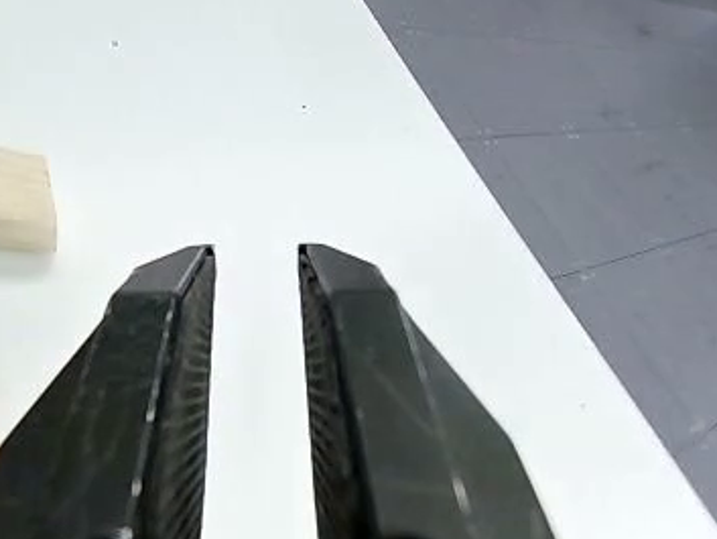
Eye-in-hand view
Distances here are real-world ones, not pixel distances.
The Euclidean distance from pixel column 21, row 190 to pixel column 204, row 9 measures 8 inches.
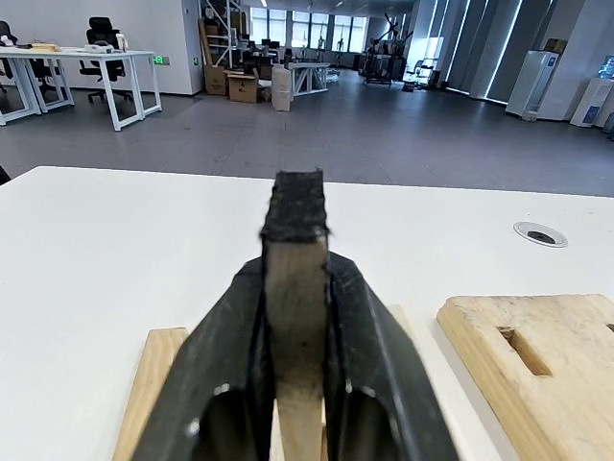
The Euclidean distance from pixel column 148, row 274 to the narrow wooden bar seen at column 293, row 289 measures 9 inches.
